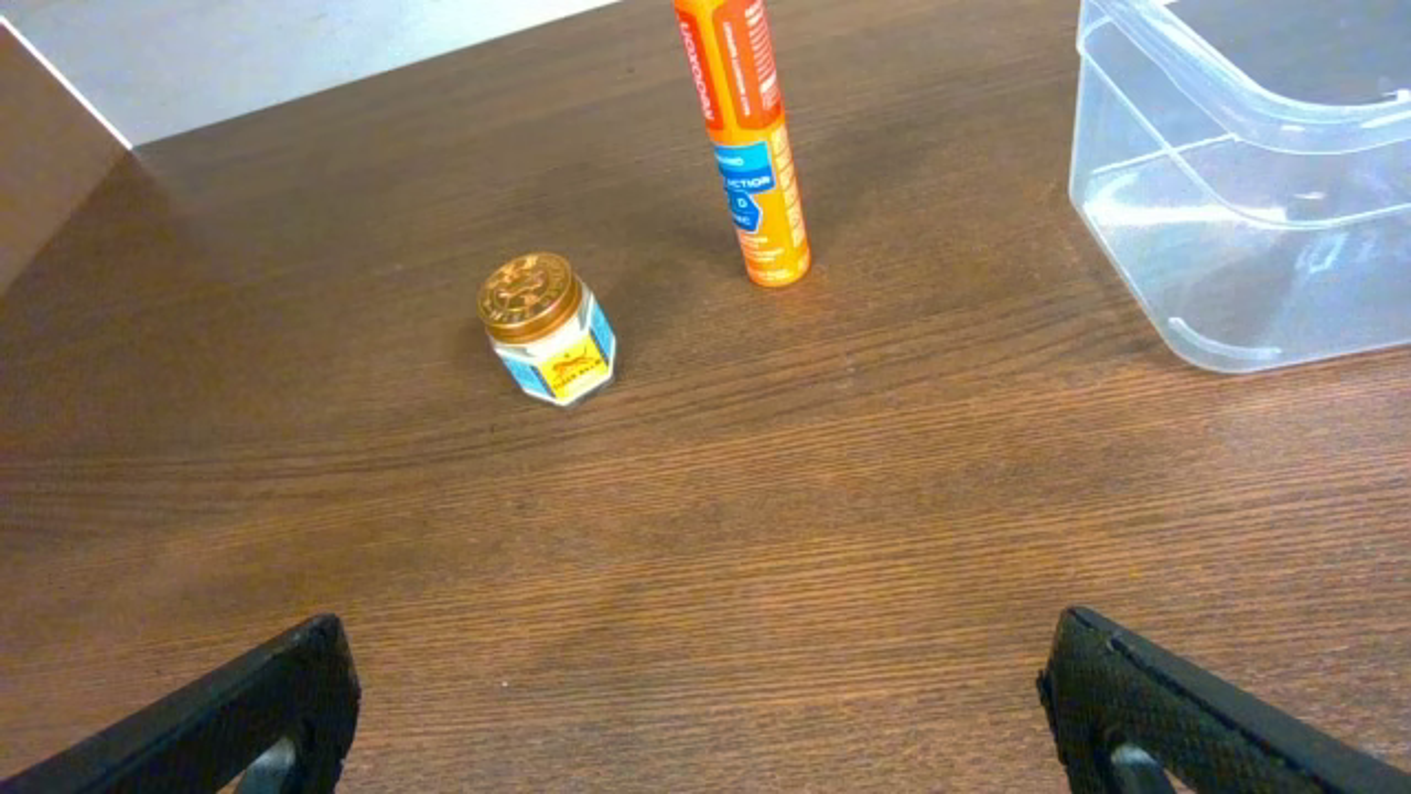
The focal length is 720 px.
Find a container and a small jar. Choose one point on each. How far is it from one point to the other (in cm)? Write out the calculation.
Container: at (746, 84), depth ~ 23.6 cm
Small jar: at (541, 312), depth ~ 26.1 cm
Difference in the image plane ~ 10.3 cm
Depth difference = 26.1 - 23.6 = 2.5 cm
Total distance = sqrt(difference in the image plane**2 + depth difference**2) = sqrt(10.3**2 + 2.5**2) = 10.6 cm
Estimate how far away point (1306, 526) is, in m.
0.195
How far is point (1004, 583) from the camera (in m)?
0.207
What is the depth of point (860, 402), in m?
0.258
